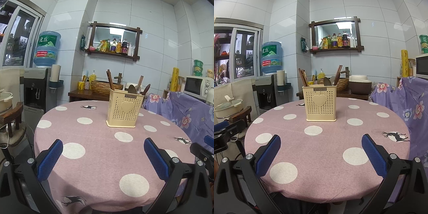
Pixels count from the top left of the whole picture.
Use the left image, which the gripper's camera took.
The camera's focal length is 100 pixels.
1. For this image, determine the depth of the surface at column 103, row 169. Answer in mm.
206 mm
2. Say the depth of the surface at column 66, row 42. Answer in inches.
36.2 in
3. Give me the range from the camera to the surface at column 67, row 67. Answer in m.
1.007 m
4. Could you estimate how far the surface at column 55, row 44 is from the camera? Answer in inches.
30.9 in
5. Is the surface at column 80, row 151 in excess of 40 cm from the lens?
No
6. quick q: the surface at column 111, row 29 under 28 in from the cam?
No
